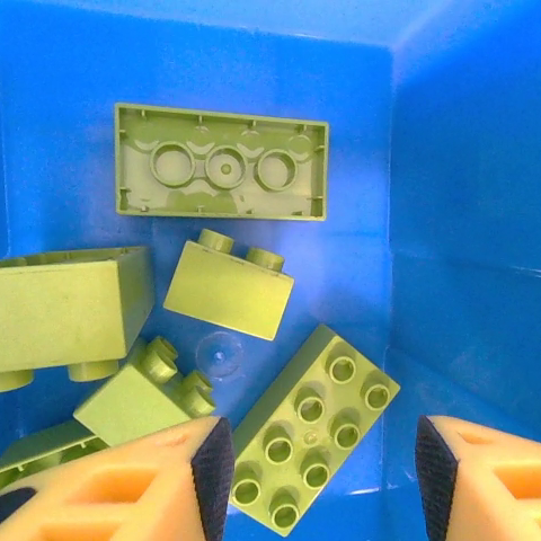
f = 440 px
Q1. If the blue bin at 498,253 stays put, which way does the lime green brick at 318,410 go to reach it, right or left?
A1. right

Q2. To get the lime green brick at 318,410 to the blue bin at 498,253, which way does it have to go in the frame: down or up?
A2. up

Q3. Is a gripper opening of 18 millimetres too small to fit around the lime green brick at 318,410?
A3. Yes

